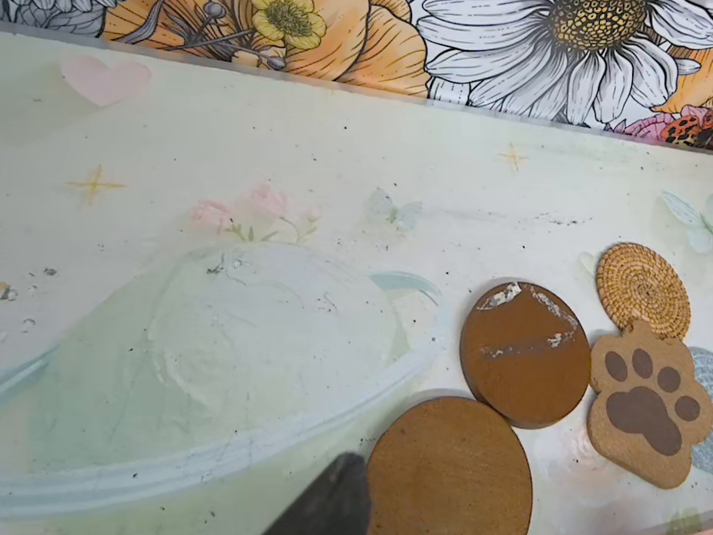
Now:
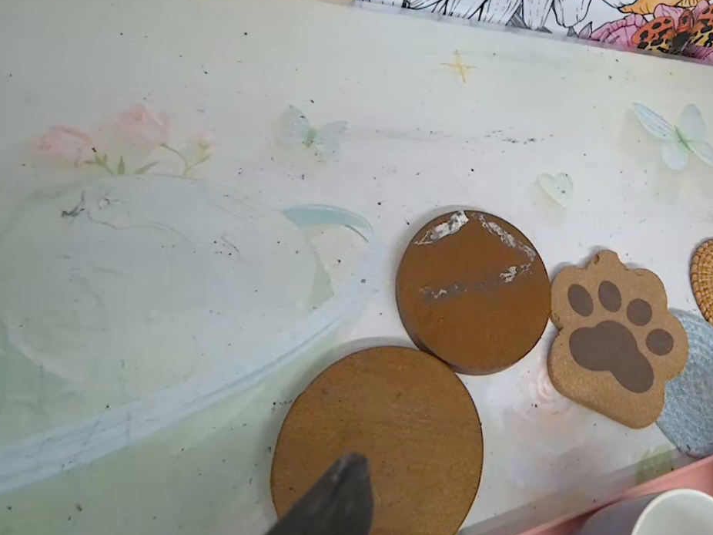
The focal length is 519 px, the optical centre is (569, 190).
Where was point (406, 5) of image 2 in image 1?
[469, 103]
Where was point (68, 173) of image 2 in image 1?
[212, 238]
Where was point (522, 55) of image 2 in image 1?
[566, 148]
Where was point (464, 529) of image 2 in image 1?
out of view
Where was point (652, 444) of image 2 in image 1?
[681, 506]
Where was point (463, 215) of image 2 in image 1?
[517, 286]
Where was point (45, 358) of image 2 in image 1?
[192, 387]
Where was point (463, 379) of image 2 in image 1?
[516, 431]
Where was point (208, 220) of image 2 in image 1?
[313, 281]
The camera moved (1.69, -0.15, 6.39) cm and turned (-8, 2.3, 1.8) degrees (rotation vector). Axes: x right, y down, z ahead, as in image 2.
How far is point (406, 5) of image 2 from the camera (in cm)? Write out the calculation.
In image 1: (469, 103)
Lens distortion: small, but non-square pixels can throw off triangulation
Depth by eye ≈ 49.6 cm
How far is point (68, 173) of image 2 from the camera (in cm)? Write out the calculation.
In image 1: (212, 238)
Lens distortion: small
Without the rotation = (212, 238) rotated by (8, -2.3, -1.8) degrees = (183, 178)
Shift in x = 183 − 68 = 115 px
Pixels from centre = 183 − 569 = -386 px
Depth = (focal length × move right − pixels from centre × move ahead) / shift = (519 × 1.69 − (-386) × 6.39) / 115 = (877.11 − (-2466.54)) / 115 = 3343.65 / 115 = 29.1 cm
